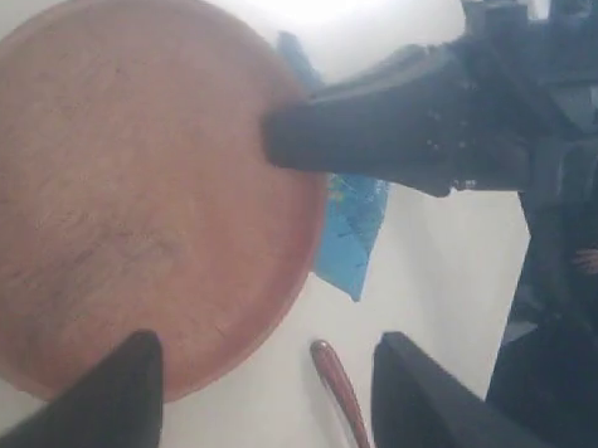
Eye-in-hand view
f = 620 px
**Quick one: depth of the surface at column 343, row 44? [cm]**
47.2 centimeters.

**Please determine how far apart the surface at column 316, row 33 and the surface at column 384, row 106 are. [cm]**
25.9 centimeters.

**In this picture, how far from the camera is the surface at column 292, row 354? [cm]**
36.6 centimeters.

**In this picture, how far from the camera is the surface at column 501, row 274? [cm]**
71.1 centimeters.

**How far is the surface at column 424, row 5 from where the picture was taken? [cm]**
62.6 centimeters.

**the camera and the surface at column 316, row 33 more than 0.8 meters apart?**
Nope.

